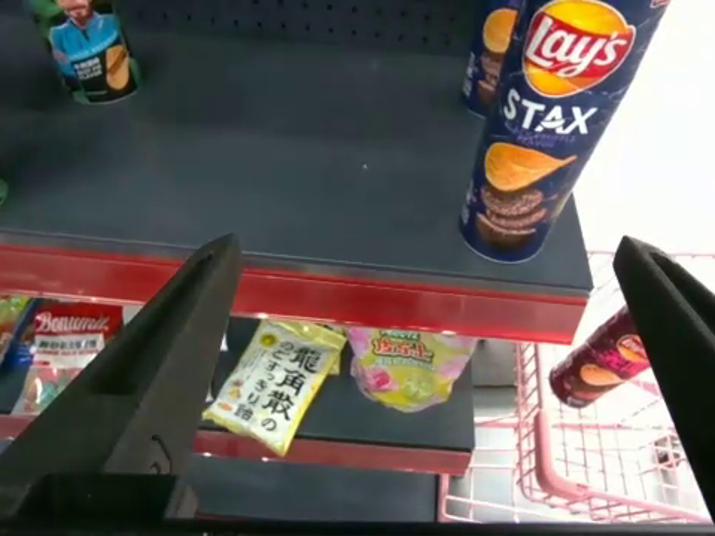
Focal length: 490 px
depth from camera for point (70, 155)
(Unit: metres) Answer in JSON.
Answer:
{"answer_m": 0.406}
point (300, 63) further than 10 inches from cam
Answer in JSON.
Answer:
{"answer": true}
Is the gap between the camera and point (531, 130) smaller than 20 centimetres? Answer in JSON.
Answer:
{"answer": false}
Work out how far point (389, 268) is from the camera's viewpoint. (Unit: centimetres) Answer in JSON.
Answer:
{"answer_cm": 34.0}
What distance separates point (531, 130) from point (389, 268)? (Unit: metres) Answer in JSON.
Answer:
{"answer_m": 0.132}
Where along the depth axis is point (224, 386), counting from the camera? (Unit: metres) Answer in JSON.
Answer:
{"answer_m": 0.697}
